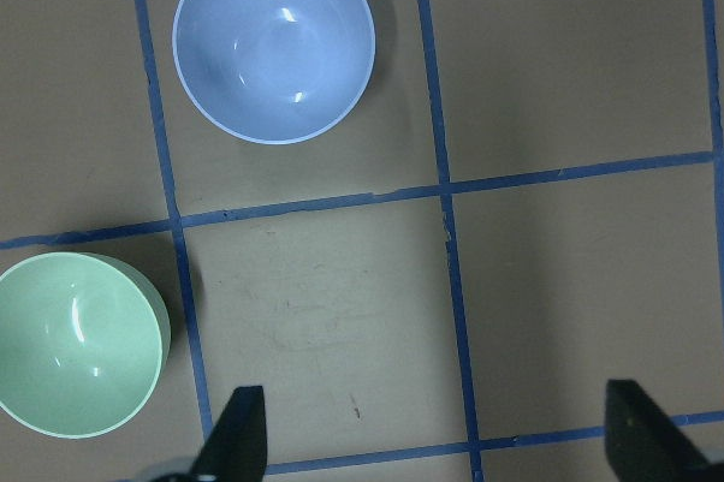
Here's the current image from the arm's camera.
Which way should I jog the tool to line it up with the green bowl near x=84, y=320, left or right?

left

Along the gripper's pointing direction, how far is the fingertip plane from the green bowl (cm)?

32.9 centimetres

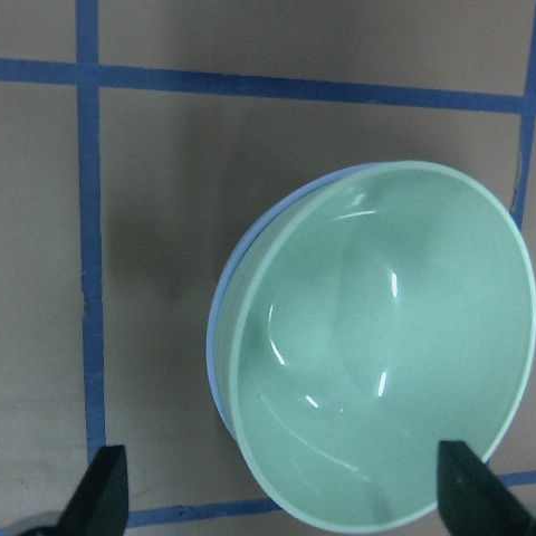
Which way should I jog the tool to line it up with the green bowl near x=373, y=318, left or right?

right

Along the gripper's pointing direction, how far is the fingertip plane from the green bowl (cm)?

12.3 centimetres

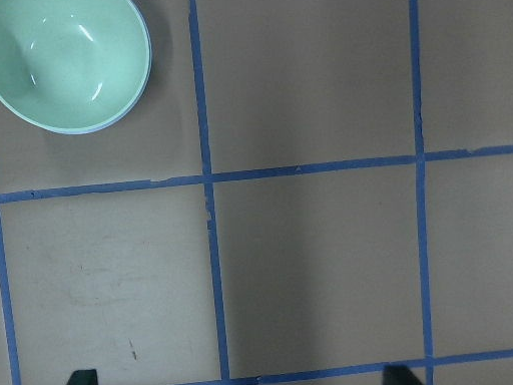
Which way should I jog the tool to line it up with the green bowl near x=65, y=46, left or right?

left

Along the gripper's pointing direction, how far is the fingertip plane from the green bowl (cm)?

35.3 centimetres

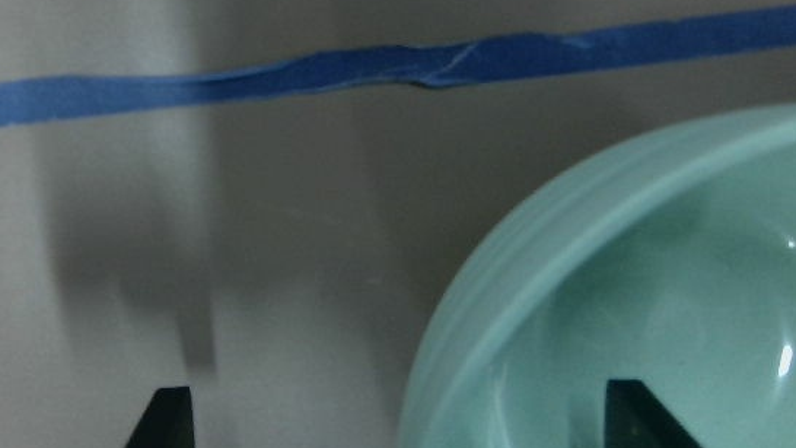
Which way should I jog the tool to line it up with the green bowl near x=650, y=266, left or right?

right

Along the gripper's pointing direction, how far is the fingertip plane from the green bowl (cm)?

0.5 centimetres

